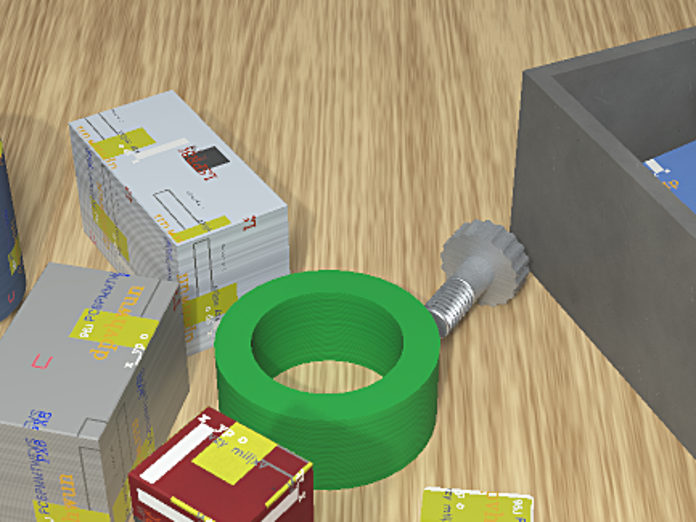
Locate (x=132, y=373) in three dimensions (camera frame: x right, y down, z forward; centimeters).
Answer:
(-9.9, 5.2, 72.4)

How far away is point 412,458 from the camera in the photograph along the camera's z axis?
78.0cm

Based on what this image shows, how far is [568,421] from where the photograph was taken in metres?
0.803

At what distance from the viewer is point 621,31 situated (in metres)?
1.107

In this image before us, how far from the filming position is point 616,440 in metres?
0.792

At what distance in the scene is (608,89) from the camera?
0.861 meters

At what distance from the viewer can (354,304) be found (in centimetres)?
81.1

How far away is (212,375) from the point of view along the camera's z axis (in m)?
0.831

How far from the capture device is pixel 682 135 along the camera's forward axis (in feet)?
2.983

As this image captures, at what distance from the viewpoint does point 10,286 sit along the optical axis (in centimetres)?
85.3
